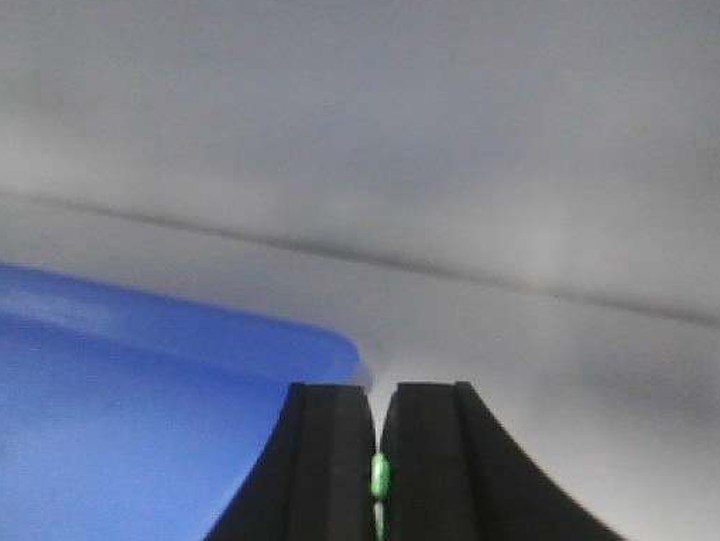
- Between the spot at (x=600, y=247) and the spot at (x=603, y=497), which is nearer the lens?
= spot at (x=603, y=497)
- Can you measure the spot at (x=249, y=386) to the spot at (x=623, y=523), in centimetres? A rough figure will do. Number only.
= 22
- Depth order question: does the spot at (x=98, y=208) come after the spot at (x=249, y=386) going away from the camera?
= Yes.
